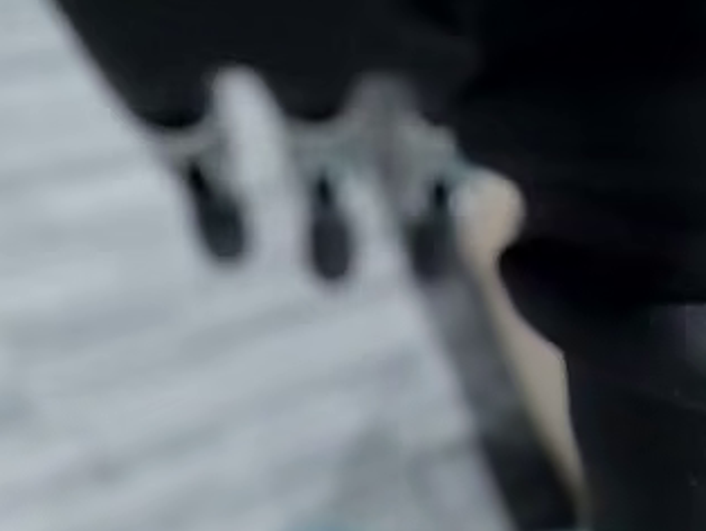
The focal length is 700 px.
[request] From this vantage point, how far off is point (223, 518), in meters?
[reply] 0.572 m
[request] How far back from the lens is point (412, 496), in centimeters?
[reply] 61.1 cm
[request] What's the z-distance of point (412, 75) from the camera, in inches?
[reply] 3.5 in
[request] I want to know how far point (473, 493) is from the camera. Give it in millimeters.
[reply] 627 mm
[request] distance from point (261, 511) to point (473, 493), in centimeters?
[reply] 19.6 cm
